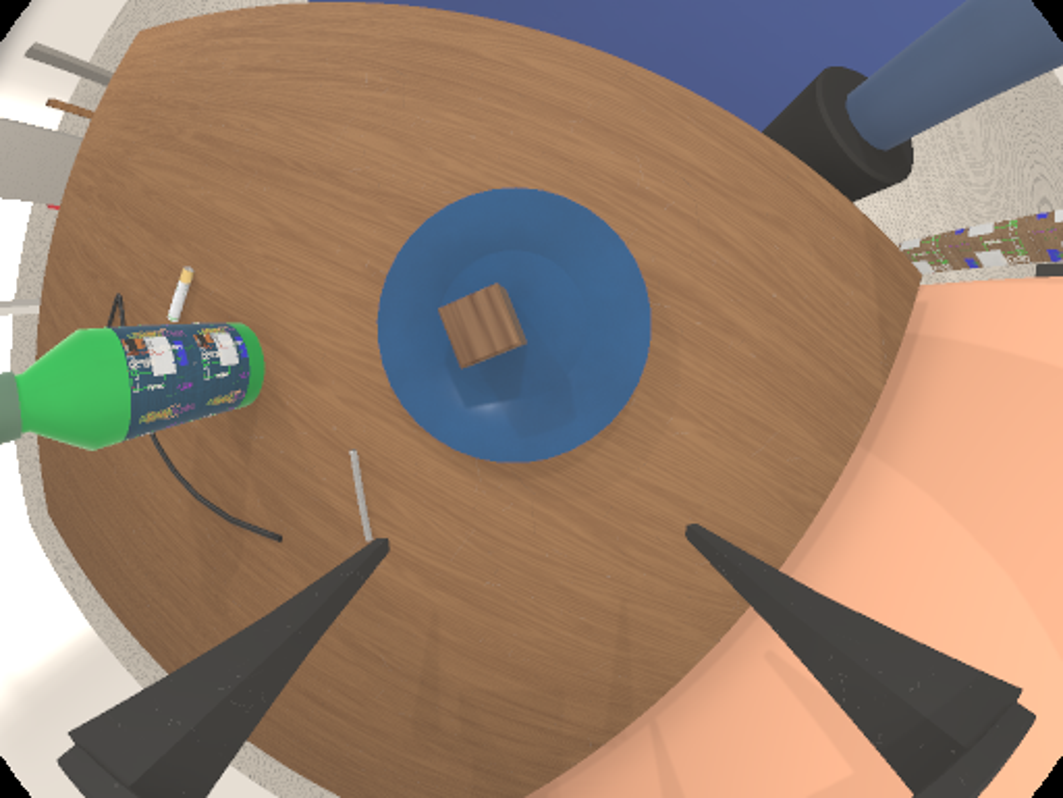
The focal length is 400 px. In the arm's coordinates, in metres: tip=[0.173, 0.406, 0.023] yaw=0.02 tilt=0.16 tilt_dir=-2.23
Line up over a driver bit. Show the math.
Driver bit: pixel (360, 493)
Spot straight below the gripper: (550, 461)
Error right in the image ≈ -0.118 m
Error up in the image ≈ -0.021 m
Image right, in the arm's axes = (cos(yaw), sin(yaw)) = (cos(0.02), sin(0.02)) = (1.000, 0.020)
Image up, in the arm's axes = (-sin(yaw), cos(yaw)) = (-0.020, 1.000)
Move = error right · image right + error up · image up = -0.118 · (1.000, 0.020) + (-0.021) · (-0.020, 1.000) = (-0.118, -0.023) m
Goal = tip + move = (0.173, 0.406) + (-0.118, -0.023) = (0.055, 0.383) m
Distance to move = √((-0.118)² + (-0.023)²) = 0.120 m
Lined up before the move (within 0.02 m)? 0.120 ≥ 0.02, so no
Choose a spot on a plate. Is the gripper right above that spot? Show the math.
Plate: pixel (557, 312)
Spot straight below the gripper: (550, 461)
Error right in the image ≈ 0.007 m
Error up in the image ≈ 0.080 m
Image right, in the arm's axes = (cos(yaw), sin(yaw)) = (cos(0.02), sin(0.02)) = (1.000, 0.020)
Image up, in the arm's axes = (-sin(yaw), cos(yaw)) = (-0.020, 1.000)
Move = error right · image right + error up · image up = 0.007 · (1.000, 0.020) + 0.080 · (-0.020, 1.000) = (0.005, 0.080) m
Goal = tip + move = (0.173, 0.406) + (0.005, 0.080) = (0.178, 0.486) m
Distance to move = √(0.005² + 0.080²) = 0.080 m
Lined up (within 0.02 m)? 0.080 ≥ 0.02, so no
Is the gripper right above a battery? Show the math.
Battery: pixel (181, 294)
Spot straight below the gripper: (550, 461)
Error right in the image ≈ -0.278 m
Error up in the image ≈ 0.126 m
Image right, in the arm's axes = (cos(yaw), sin(yaw)) = (cos(0.02), sin(0.02)) = (1.000, 0.020)
Image up, in the arm's axes = (-sin(yaw), cos(yaw)) = (-0.020, 1.000)
Move = error right · image right + error up · image up = -0.278 · (1.000, 0.020) + 0.126 · (-0.020, 1.000) = (-0.281, 0.120) m
Goal = tip + move = (0.173, 0.406) + (-0.281, 0.120) = (-0.108, 0.526) m
Distance to move = √((-0.281)² + 0.120²) = 0.306 m
Lined up (within 0.02 m)? 0.306 ≥ 0.02, so no
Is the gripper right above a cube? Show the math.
Cube: pixel (482, 325)
Spot straight below the gripper: (550, 461)
Error right in the image ≈ -0.027 m
Error up in the image ≈ 0.075 m
Image right, in the arm's axes = (cos(yaw), sin(yaw)) = (cos(0.02), sin(0.02)) = (1.000, 0.020)
Image up, in the arm's axes = (-sin(yaw), cos(yaw)) = (-0.020, 1.000)
Move = error right · image right + error up · image up = -0.027 · (1.000, 0.020) + 0.075 · (-0.020, 1.000) = (-0.029, 0.074) m
Goal = tip + move = (0.173, 0.406) + (-0.029, 0.074) = (0.144, 0.480) m
Distance to move = √((-0.029)² + 0.074²) = 0.079 m
Lined up (within 0.02 m)? 0.079 ≥ 0.02, so no
